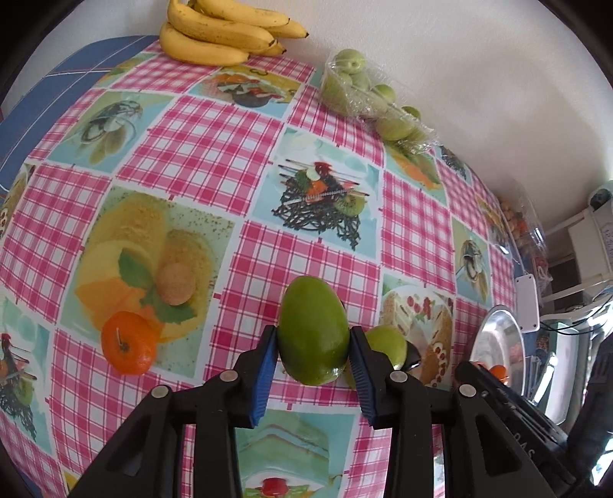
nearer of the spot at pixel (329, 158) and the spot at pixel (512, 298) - the spot at pixel (329, 158)
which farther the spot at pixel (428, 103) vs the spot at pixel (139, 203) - the spot at pixel (428, 103)
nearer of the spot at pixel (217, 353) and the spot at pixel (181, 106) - the spot at pixel (217, 353)
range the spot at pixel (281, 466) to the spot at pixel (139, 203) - 0.216m
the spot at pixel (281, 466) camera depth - 0.123m
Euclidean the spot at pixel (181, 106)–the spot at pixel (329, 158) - 0.165m
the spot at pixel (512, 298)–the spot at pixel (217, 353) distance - 0.481m
